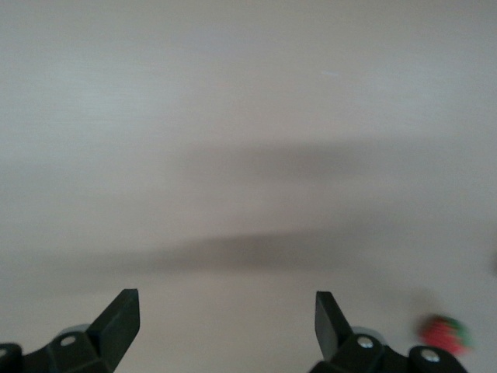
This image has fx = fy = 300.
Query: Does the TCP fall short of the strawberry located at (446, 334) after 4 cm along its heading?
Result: yes
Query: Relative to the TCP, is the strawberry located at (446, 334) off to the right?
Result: yes
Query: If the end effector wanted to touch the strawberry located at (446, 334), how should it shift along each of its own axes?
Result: 18.9 cm to the right, 8.5 cm down, 9.6 cm forward
